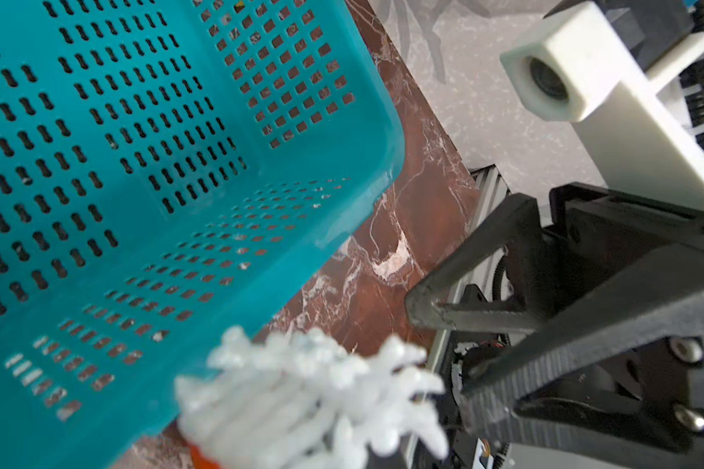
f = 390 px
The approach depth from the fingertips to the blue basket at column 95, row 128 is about 150 mm.
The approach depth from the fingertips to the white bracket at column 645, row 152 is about 64 mm.
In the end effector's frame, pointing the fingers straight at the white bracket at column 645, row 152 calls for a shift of 107 mm right and 38 mm up.
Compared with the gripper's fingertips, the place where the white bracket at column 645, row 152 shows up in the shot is higher.
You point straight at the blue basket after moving 139 mm left and 18 mm up.
